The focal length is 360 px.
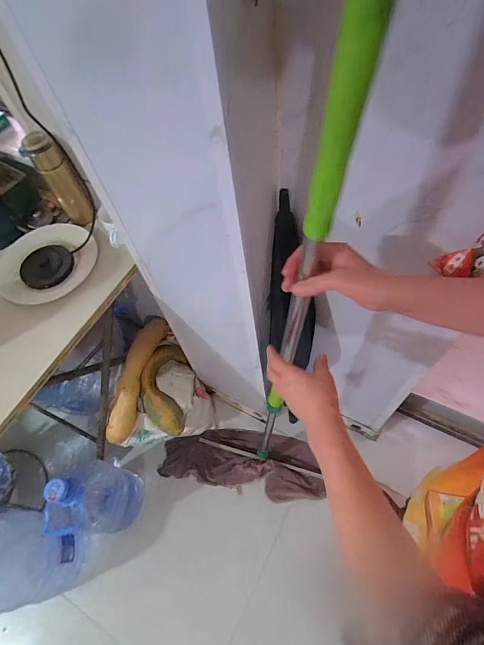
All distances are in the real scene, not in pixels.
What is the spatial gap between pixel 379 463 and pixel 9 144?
1620 millimetres

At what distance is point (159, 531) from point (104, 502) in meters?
0.23

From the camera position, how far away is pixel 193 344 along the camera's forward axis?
112.3 centimetres

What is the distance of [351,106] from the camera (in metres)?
0.31

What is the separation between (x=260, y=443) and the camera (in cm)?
136.9

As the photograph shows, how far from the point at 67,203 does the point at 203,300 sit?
44.6cm

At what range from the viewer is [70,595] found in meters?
1.19

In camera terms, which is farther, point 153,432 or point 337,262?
point 153,432

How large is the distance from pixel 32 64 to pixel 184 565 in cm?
138.5

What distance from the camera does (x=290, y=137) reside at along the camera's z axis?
1.757 ft

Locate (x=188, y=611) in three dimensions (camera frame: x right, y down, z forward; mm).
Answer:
(-170, 923, 1163)

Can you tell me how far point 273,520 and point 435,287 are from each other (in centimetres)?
112.1

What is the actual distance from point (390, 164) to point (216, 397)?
1.19m

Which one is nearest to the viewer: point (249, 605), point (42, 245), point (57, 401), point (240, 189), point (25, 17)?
point (25, 17)

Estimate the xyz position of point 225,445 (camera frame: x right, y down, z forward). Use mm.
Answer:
(-62, 471, 1395)

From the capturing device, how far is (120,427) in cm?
127.2

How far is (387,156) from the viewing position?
511mm

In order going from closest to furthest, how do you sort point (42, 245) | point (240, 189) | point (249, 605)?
point (240, 189), point (42, 245), point (249, 605)

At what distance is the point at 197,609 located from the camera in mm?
1166

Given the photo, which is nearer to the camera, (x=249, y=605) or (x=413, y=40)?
(x=413, y=40)

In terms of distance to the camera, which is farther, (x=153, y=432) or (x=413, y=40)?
(x=153, y=432)

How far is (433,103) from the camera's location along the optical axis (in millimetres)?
434

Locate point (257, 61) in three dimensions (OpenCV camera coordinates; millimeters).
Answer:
(19, -310, 432)
